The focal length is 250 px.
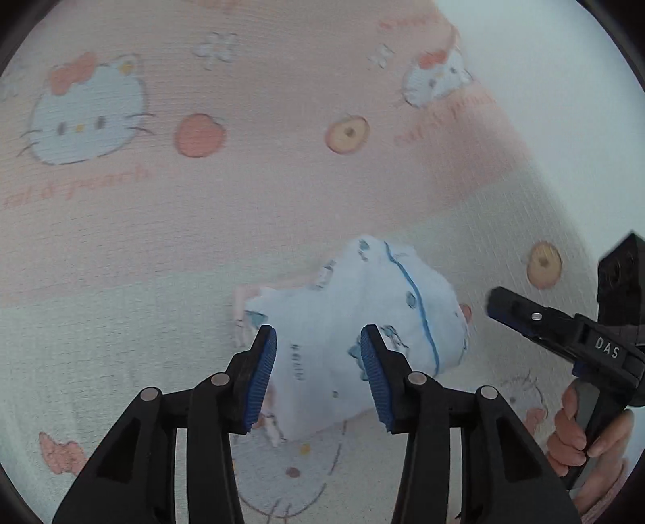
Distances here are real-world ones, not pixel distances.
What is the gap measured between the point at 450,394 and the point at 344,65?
0.442 metres

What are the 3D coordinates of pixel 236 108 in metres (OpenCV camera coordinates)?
(-0.118, -0.237, 0.301)

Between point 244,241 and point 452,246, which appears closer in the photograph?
point 244,241

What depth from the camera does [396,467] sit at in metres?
0.196

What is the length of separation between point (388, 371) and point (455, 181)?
1.286 feet

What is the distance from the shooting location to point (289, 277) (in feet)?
0.876

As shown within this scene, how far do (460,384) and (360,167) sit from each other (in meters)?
0.387

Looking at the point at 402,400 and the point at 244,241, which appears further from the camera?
the point at 244,241

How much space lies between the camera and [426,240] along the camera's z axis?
1.274 ft

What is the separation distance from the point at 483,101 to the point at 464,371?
18.81 inches

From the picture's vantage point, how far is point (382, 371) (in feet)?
0.276

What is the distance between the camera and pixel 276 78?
0.956 ft

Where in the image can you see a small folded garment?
(354, 306)

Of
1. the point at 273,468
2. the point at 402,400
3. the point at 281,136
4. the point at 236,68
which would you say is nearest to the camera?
the point at 402,400

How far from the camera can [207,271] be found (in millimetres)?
228

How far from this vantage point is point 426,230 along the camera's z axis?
395 mm

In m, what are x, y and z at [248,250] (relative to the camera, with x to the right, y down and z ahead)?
(-0.073, -0.020, 0.263)

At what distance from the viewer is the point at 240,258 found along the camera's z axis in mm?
254
